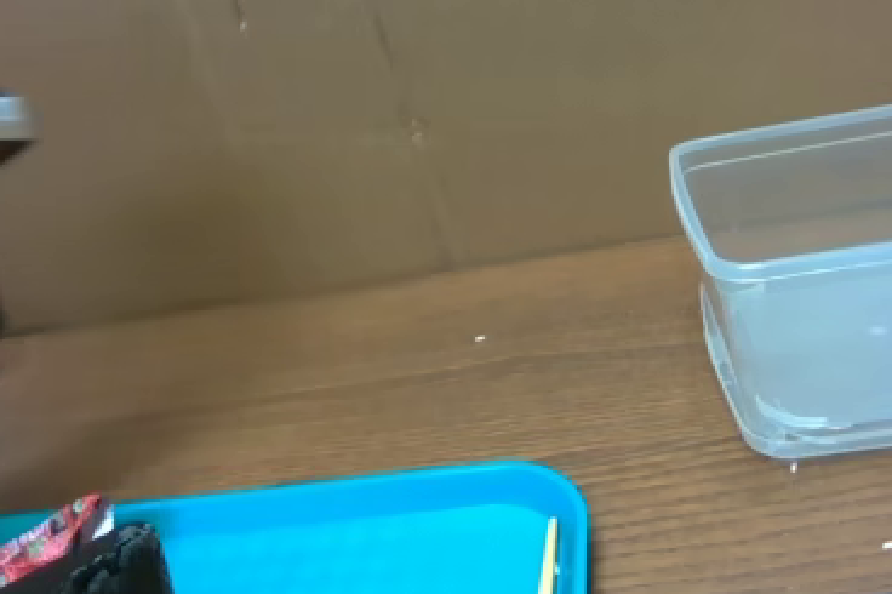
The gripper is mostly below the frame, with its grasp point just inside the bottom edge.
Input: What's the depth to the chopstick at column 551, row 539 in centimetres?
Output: 35.0
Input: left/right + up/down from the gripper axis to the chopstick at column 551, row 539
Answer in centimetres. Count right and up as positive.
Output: [0.3, -18.0]
